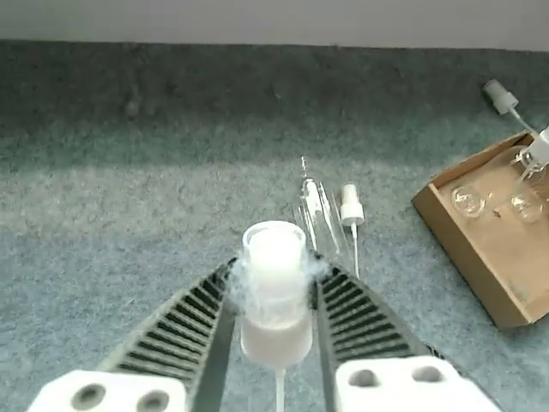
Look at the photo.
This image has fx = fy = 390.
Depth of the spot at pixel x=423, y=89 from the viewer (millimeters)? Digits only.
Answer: 468
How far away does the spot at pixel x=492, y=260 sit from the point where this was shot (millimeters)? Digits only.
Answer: 395
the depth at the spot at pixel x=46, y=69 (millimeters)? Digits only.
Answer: 415
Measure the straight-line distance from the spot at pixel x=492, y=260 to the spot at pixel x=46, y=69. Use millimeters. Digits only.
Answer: 507
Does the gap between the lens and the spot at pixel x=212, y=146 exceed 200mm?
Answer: Yes
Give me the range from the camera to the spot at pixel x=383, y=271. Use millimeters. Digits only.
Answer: 378
